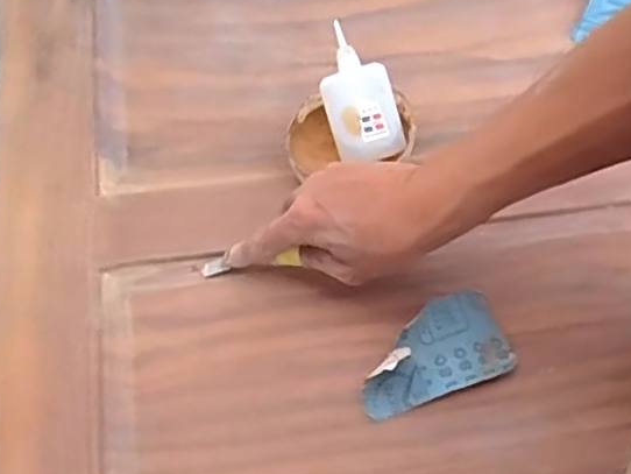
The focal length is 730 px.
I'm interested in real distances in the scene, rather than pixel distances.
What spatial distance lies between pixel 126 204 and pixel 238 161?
9.5 centimetres

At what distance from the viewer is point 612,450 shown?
19.79 inches

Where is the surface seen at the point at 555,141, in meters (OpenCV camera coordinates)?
(0.129, -0.051, 0.389)

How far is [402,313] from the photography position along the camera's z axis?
538 millimetres

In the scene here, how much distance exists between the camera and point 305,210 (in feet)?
1.549

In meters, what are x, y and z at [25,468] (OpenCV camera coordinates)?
(-0.199, 0.159, 0.508)

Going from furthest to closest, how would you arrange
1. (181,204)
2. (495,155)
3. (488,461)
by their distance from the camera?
(181,204)
(488,461)
(495,155)

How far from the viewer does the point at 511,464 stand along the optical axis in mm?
494

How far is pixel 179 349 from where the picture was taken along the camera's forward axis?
0.528m

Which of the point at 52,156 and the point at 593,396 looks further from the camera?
the point at 52,156

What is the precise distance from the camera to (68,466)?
1.646 ft

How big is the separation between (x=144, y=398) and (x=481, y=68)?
1.269ft

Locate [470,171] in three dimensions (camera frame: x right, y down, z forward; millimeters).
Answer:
(91, -38, 426)

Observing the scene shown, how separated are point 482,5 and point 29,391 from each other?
495 mm

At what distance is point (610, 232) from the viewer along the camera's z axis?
1.852 ft

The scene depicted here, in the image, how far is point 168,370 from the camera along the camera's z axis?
52.2 cm

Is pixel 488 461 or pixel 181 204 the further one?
pixel 181 204

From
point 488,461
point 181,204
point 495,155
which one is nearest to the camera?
point 495,155

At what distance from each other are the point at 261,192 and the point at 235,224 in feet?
0.107

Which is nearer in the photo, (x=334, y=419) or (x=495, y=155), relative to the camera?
(x=495, y=155)

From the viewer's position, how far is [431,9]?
2.146 feet

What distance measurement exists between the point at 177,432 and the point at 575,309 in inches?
11.87

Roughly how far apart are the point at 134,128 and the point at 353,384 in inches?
10.91
